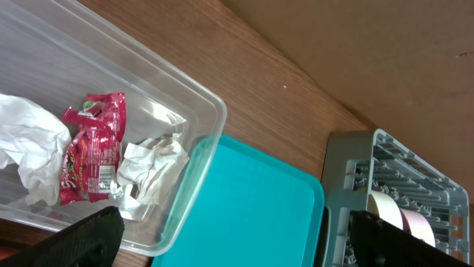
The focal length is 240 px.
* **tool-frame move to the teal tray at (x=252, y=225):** Right 2.6 cm; down 25.1 cm; forward 23.3 cm
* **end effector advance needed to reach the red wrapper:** 17.3 cm
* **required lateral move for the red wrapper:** Left
